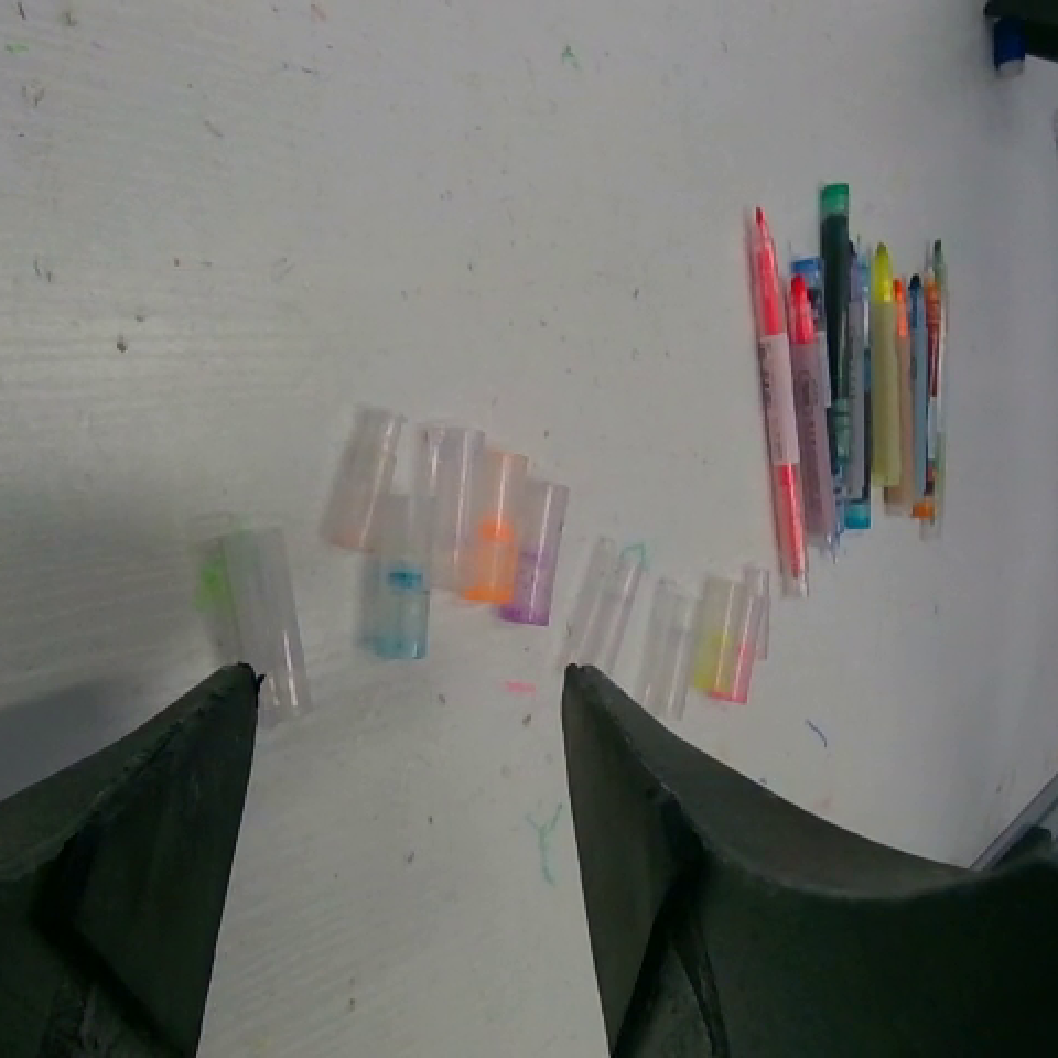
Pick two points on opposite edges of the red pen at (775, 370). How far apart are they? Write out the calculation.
Actual span: about 14.6 cm
Endpoints: (759, 208), (798, 594)
Span in the image = sqrt((798 - 759)^2 + (594 - 208)^2) = 388 px
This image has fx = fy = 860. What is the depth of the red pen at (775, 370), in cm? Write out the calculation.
Distance from the camera = focal length * actual span / span in the image = 860 * 14.6 / 388 = 32.4 cm
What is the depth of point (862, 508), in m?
0.363
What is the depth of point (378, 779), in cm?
20.7
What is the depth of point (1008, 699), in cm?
52.9
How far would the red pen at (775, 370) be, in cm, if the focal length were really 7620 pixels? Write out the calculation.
Distance from the camera = focal length * actual span / span in the image = 7620 * 14.6 / 388 = 286.7 cm
